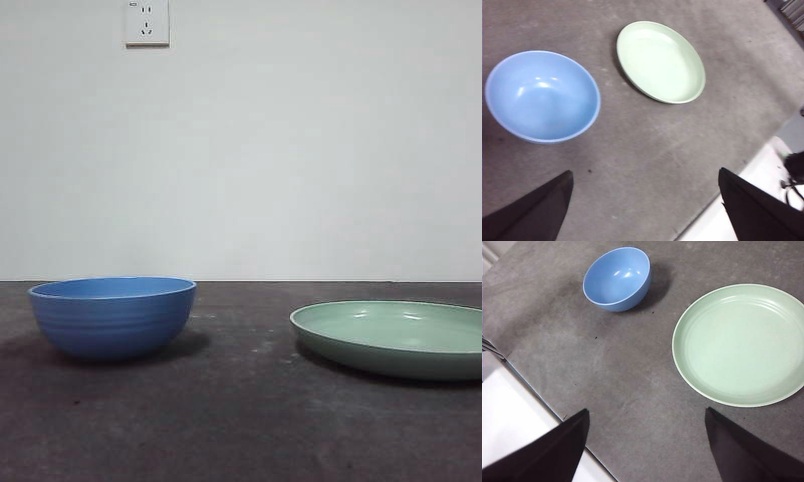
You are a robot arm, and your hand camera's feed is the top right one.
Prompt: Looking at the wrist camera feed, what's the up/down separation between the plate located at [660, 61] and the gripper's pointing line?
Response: Approximately 1.9 centimeters up.

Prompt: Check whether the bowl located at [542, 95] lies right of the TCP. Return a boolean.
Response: false

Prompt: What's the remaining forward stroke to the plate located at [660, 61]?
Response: 40.0 centimeters in the pointing direction.

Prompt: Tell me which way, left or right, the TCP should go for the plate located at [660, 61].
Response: Hmm, right.

